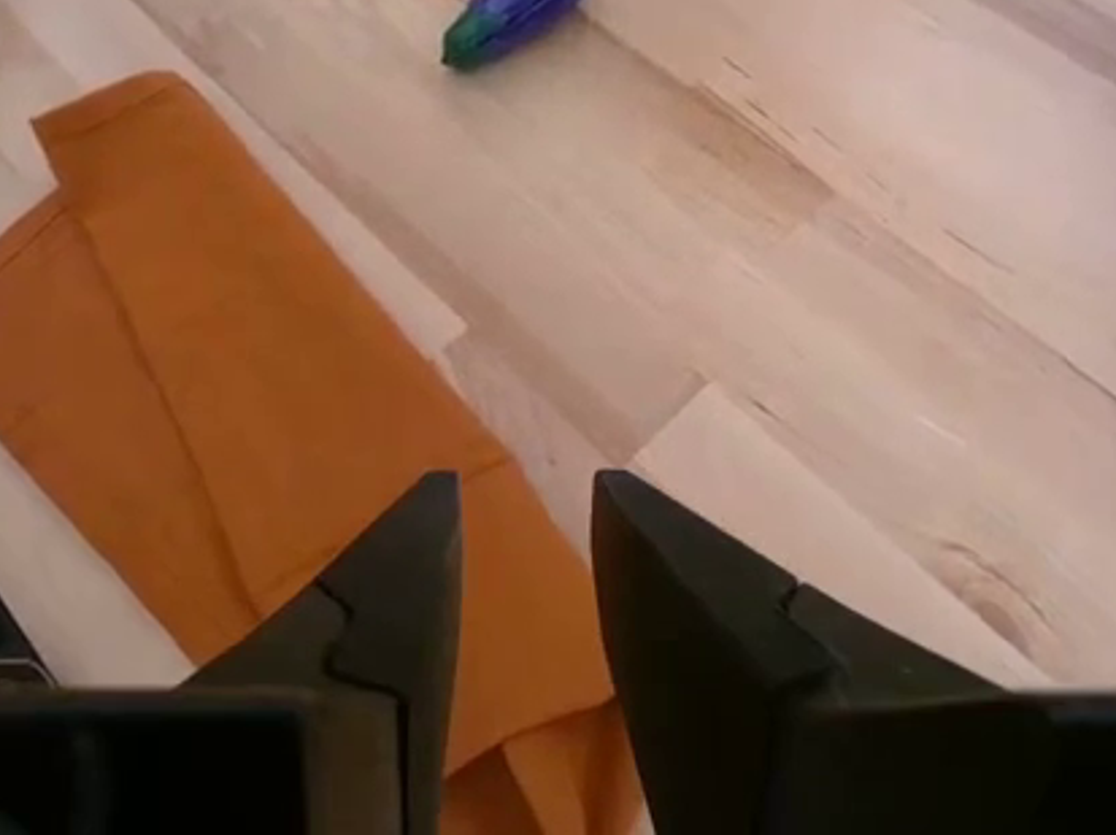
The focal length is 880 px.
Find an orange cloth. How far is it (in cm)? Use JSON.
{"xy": [171, 352], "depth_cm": 34.5}
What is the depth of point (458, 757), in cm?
25.3
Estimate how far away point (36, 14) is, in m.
0.44
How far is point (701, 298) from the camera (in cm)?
33.1
